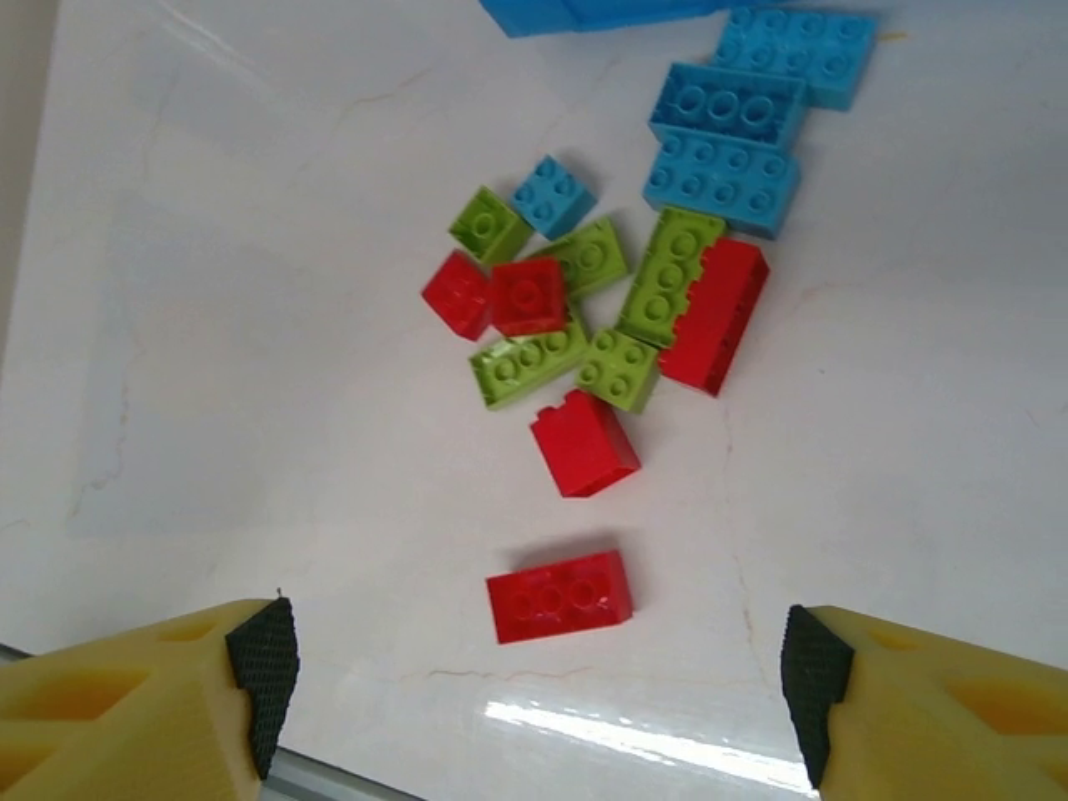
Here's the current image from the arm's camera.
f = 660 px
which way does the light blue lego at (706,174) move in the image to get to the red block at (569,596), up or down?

Down

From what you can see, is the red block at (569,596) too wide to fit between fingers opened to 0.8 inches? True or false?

True

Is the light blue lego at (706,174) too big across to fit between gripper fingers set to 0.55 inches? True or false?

True

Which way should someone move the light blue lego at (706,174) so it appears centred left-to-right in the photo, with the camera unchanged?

Left

